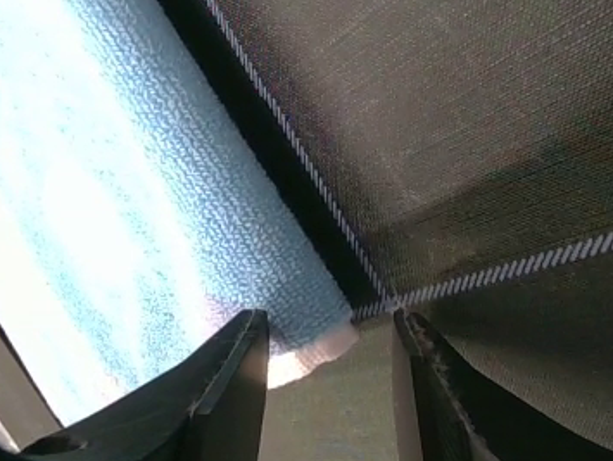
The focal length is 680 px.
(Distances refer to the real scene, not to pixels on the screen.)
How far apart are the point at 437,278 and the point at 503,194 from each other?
28 millimetres

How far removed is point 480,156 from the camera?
0.121m

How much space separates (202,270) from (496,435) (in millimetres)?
100

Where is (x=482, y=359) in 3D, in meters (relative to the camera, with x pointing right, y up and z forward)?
(0.038, -0.028, 0.144)

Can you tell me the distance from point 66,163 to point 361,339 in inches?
4.31

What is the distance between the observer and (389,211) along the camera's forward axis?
0.143 meters

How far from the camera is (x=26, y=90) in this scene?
0.210 metres

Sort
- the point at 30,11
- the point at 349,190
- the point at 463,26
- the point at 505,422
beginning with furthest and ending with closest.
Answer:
1. the point at 30,11
2. the point at 349,190
3. the point at 463,26
4. the point at 505,422

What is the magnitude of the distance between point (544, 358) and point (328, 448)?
0.093 m

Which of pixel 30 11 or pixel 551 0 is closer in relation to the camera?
pixel 551 0

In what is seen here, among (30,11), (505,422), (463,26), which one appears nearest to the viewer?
(505,422)

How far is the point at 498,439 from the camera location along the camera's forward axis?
0.252 feet

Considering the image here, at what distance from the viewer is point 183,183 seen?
155 millimetres

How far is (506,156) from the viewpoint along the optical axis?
0.386ft

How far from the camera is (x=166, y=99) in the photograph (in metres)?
0.151

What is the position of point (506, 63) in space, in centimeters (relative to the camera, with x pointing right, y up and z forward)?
(3.3, 2.8, 11.0)

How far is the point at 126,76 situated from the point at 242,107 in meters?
0.027

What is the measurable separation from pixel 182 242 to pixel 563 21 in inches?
4.13

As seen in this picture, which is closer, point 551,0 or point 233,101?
point 551,0

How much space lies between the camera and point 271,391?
0.212 meters

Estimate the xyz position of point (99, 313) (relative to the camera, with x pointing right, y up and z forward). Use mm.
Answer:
(-76, -30, 251)

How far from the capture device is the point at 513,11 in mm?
105

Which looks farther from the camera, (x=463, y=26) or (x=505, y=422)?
(x=463, y=26)
